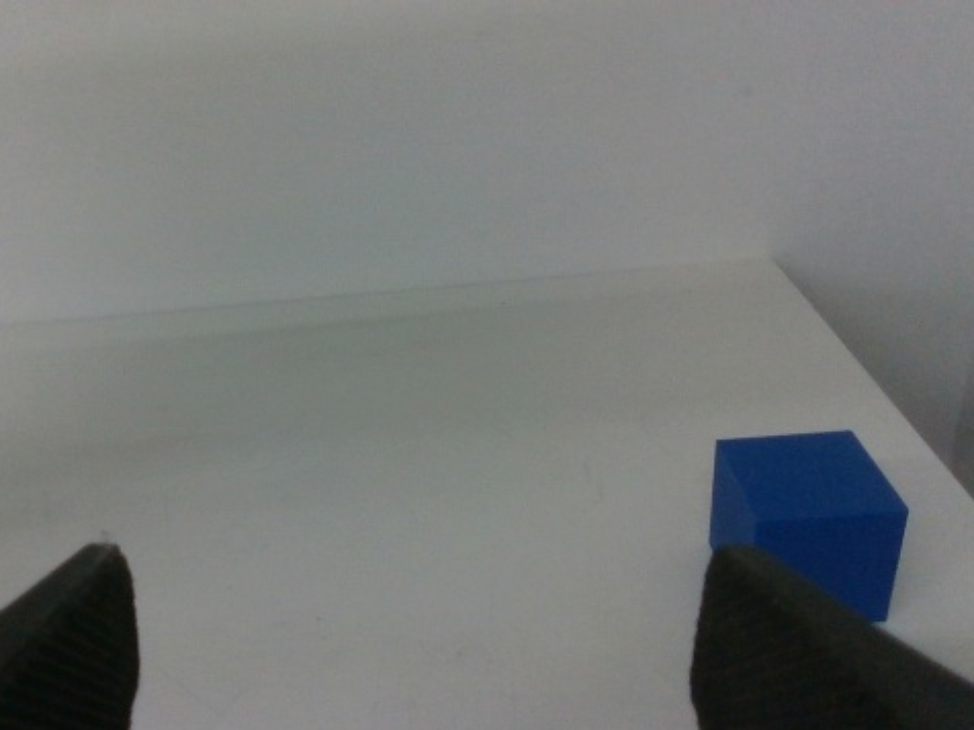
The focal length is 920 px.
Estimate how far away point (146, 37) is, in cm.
57.9
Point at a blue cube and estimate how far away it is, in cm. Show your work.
Position in the image: (809, 520)
Endpoints: (712, 511), (905, 530)
Span in pixels = √((905 - 712)² + (530 - 511)²) = 194 px
Real span ≈ 6.5 cm
Distance = focal length · real span / span in pixels = 920 · 6.5 / 194 = 30.8 cm
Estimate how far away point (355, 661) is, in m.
0.351
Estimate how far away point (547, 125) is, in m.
0.596
